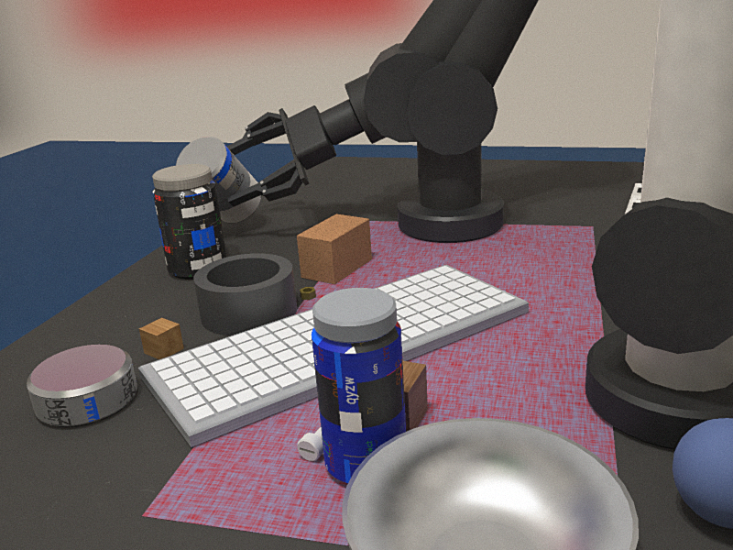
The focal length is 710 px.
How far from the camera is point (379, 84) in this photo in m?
0.864

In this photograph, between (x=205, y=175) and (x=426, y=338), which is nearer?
(x=426, y=338)

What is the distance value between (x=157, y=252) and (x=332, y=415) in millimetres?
554

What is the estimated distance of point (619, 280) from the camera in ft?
1.645

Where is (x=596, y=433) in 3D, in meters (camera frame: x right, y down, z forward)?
(0.173, 0.119, 0.537)

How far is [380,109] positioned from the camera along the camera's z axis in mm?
875

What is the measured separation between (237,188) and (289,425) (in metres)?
0.453

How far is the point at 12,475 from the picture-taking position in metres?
0.535

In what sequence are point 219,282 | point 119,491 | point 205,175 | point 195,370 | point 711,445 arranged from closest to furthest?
1. point 711,445
2. point 119,491
3. point 195,370
4. point 219,282
5. point 205,175

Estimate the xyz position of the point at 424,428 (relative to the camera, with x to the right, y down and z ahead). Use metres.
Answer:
(0.039, 0.103, 0.477)

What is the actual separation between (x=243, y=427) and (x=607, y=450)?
10.99 inches

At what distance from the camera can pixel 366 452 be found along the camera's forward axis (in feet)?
1.575

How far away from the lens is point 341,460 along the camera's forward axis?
48.8 centimetres

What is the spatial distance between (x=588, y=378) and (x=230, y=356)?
1.016 ft

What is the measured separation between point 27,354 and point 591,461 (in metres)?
0.548

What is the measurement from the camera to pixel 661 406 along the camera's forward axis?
50.5 centimetres

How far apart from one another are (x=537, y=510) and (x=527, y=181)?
764 mm

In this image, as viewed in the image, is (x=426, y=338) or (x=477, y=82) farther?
(x=477, y=82)

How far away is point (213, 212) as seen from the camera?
2.763 ft

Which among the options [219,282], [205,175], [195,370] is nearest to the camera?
[195,370]

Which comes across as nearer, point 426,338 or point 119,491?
point 119,491

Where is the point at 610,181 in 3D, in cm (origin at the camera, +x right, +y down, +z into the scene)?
(38.3, -14.7, 111.9)

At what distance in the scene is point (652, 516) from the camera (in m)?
0.456
